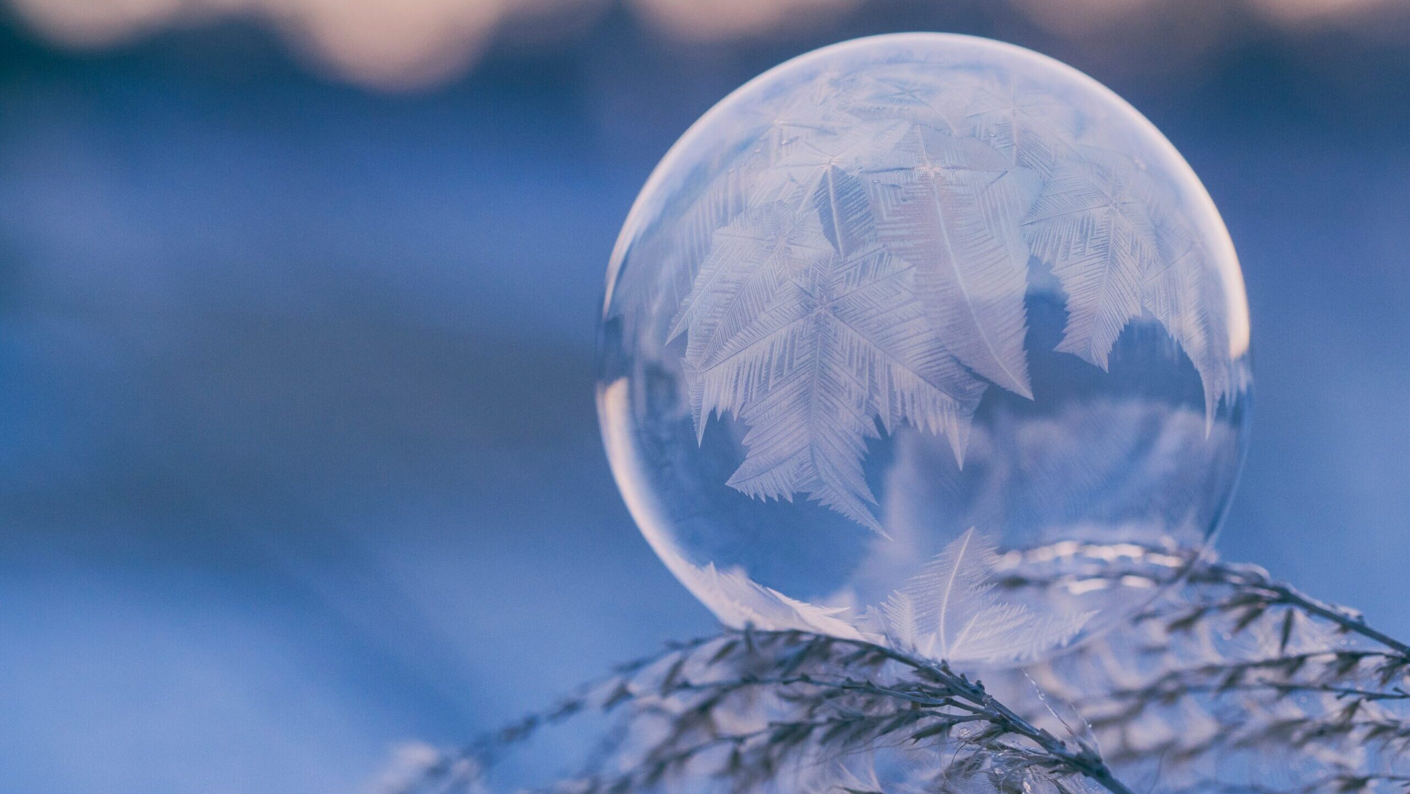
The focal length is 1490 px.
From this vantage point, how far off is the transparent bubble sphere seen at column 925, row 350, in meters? roughly 0.132 meters
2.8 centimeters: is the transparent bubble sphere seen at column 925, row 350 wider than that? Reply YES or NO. YES
